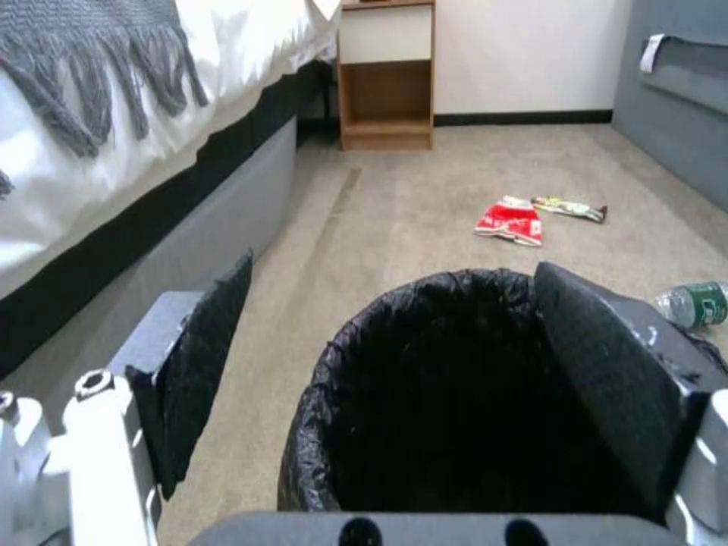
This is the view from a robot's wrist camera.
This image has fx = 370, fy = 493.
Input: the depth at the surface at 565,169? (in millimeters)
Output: 1313
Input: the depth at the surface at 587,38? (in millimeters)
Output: 1603
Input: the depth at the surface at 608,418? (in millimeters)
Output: 97
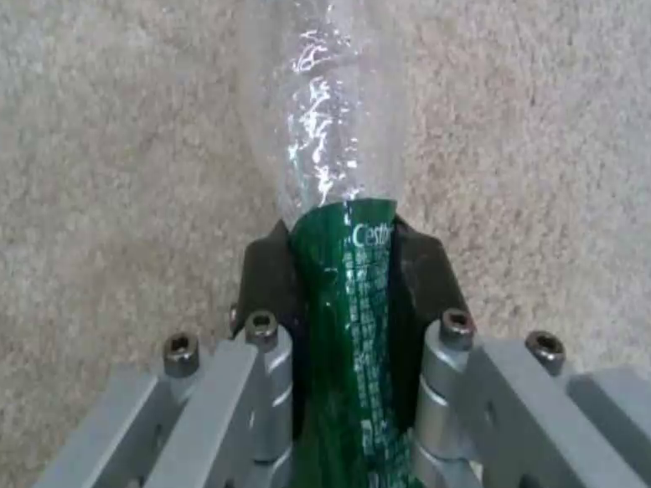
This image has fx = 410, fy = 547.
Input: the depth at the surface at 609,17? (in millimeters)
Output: 214
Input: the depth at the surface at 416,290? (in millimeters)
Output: 96
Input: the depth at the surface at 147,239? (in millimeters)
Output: 123
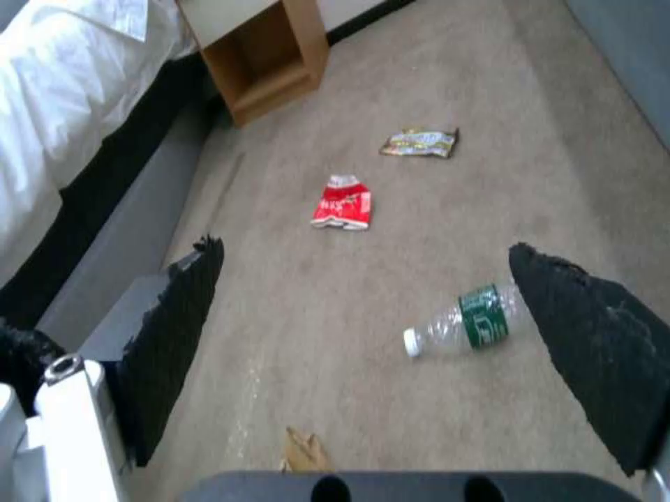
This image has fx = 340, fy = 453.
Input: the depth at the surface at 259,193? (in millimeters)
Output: 1073
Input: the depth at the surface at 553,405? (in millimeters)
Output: 421
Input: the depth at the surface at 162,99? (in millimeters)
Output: 1227
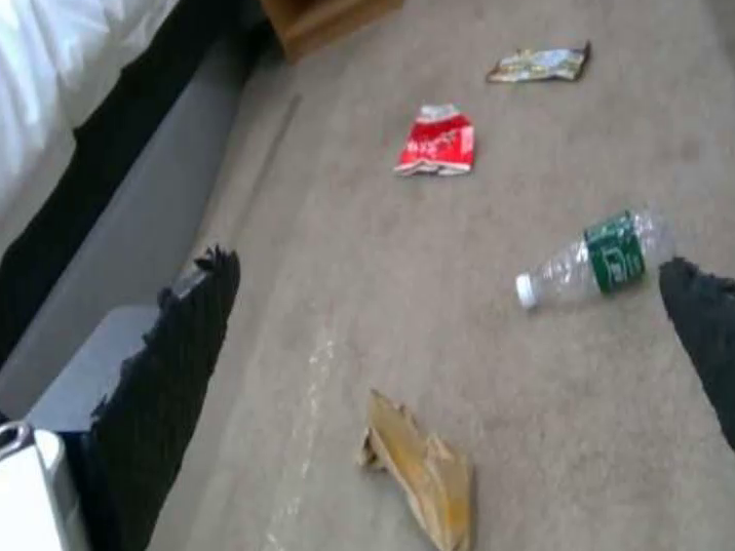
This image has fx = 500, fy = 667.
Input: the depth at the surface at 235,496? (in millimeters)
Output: 709
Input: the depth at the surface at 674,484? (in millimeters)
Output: 437
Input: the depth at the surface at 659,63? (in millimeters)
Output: 750
